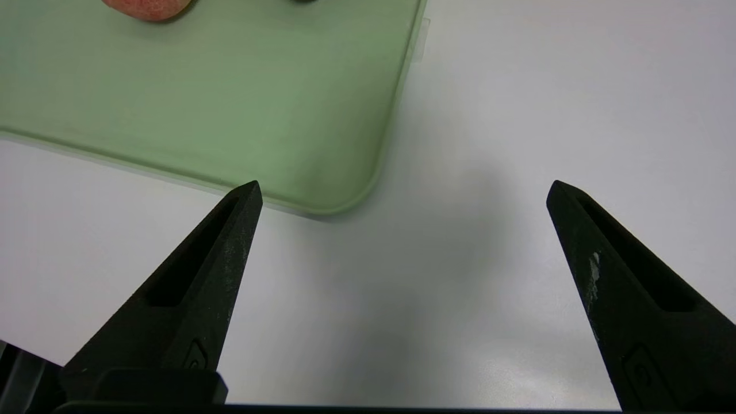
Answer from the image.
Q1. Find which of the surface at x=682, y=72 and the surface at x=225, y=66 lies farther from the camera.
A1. The surface at x=225, y=66.

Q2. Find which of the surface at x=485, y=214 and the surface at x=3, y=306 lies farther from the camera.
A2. The surface at x=3, y=306.

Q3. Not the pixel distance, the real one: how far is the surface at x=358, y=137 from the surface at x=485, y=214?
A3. 0.089 meters.

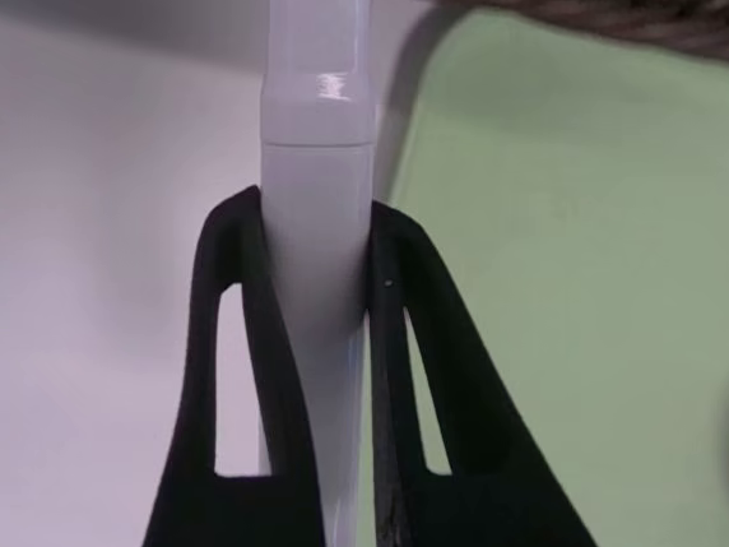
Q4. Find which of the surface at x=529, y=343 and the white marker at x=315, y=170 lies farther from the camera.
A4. The surface at x=529, y=343.

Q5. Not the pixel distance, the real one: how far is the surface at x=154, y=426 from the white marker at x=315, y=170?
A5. 0.176 meters.

